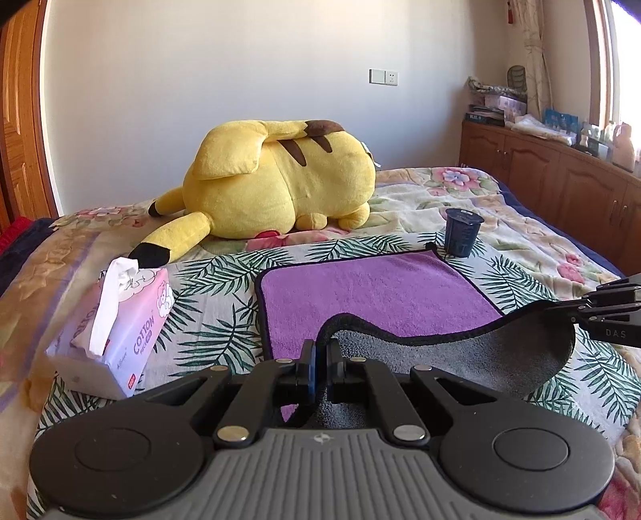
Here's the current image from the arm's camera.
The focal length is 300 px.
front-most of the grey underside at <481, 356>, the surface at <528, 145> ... The grey underside at <481, 356>
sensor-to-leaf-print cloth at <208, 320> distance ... 31.6cm
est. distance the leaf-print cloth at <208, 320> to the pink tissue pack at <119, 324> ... 10.9cm
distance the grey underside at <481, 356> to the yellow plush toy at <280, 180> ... 44.3cm
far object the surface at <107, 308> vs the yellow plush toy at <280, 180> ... The yellow plush toy at <280, 180>
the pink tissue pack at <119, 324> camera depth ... 22.2cm
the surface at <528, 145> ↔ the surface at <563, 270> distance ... 108.5cm
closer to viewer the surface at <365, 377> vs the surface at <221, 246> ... The surface at <365, 377>
